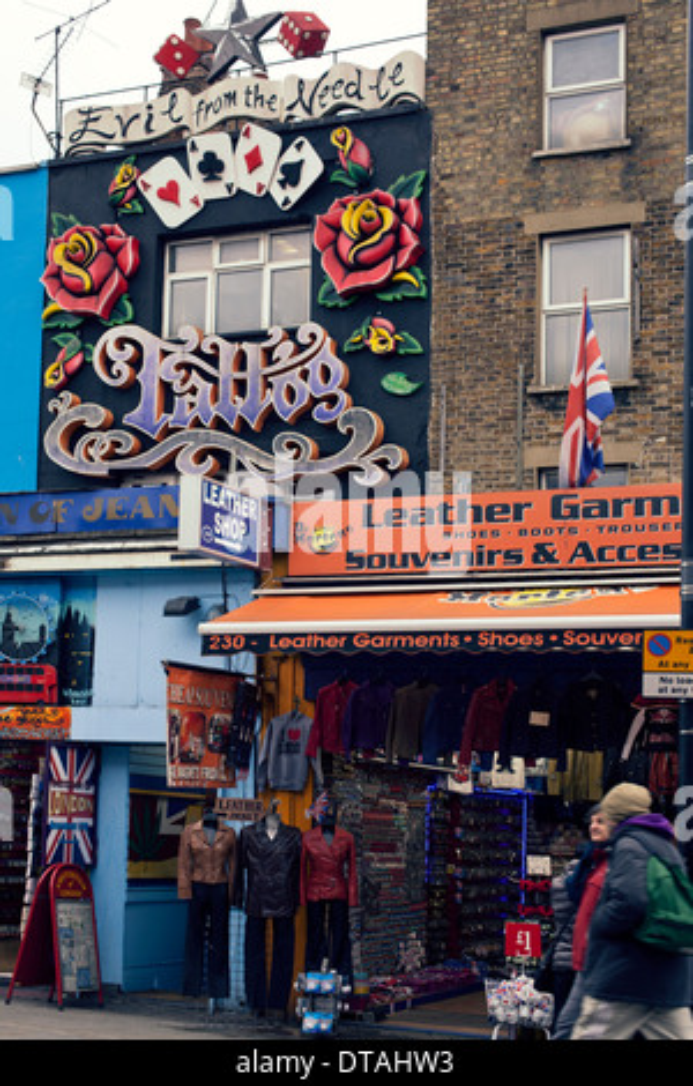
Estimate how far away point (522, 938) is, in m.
13.258
